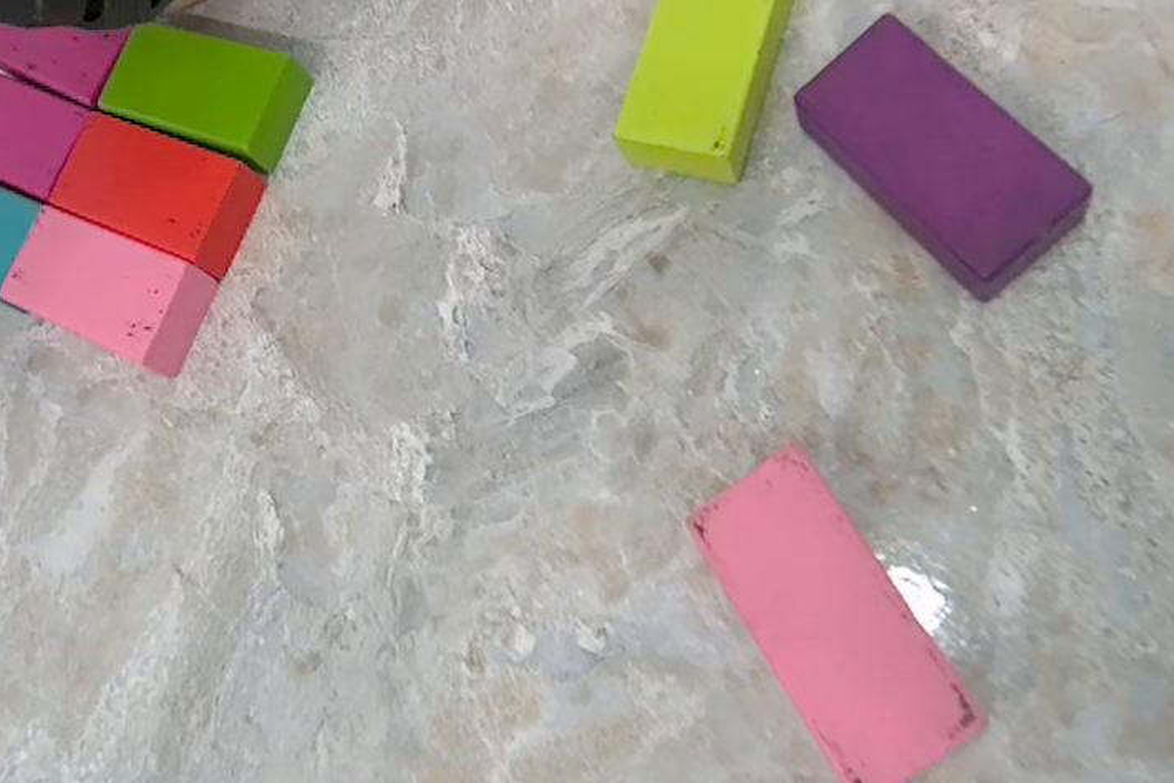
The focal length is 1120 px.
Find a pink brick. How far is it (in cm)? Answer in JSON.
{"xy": [884, 704], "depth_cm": 21.0}
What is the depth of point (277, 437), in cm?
29.3
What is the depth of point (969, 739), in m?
0.216
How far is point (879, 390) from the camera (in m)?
0.244
